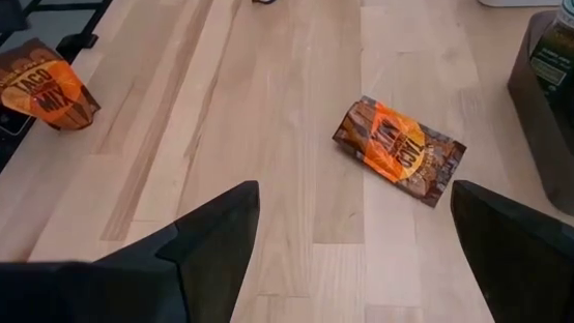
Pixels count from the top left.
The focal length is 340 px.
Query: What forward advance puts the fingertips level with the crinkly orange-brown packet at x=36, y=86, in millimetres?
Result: Roughly 255 mm.
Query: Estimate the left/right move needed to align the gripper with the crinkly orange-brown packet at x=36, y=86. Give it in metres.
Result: Close to 0.317 m to the left.
